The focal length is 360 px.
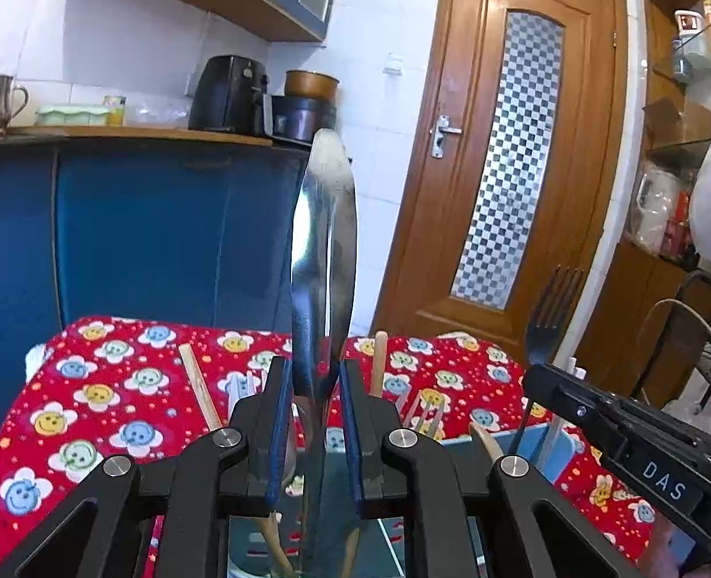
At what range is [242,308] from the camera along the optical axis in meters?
1.113

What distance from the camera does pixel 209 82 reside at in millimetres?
985

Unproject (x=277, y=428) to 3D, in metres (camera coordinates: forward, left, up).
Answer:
(0.088, 0.020, -0.036)

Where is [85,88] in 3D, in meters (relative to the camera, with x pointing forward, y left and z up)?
(0.726, 0.788, 0.594)

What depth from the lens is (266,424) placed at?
87 millimetres

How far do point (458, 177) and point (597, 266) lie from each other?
70.3 cm

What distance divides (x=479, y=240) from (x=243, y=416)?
1.469 meters

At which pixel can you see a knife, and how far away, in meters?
(324,248), 0.118 meters

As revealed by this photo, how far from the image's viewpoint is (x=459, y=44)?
1.206 metres

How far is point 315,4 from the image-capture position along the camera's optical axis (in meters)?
1.176

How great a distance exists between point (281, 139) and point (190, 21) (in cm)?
61.0

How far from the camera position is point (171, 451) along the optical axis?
0.725 ft

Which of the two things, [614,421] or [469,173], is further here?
[469,173]

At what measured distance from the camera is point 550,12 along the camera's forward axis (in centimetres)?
103.3

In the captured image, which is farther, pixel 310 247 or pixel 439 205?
pixel 439 205

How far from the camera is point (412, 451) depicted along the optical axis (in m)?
0.078

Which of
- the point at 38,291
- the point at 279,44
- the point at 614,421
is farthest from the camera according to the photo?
the point at 279,44

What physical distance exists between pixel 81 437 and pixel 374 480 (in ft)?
0.808
